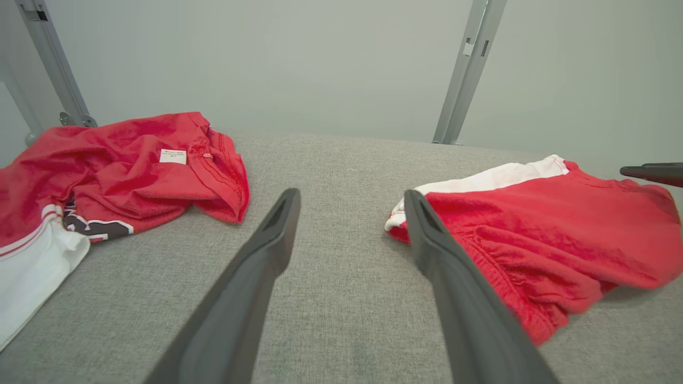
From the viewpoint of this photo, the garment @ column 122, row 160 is 26 cm away.
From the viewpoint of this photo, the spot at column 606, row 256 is 19 cm away.
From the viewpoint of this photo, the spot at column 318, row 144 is 38 cm away.
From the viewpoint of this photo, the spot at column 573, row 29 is 57 cm away.
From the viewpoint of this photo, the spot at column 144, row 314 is 17 cm away.
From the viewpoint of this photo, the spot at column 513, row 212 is 21 cm away.
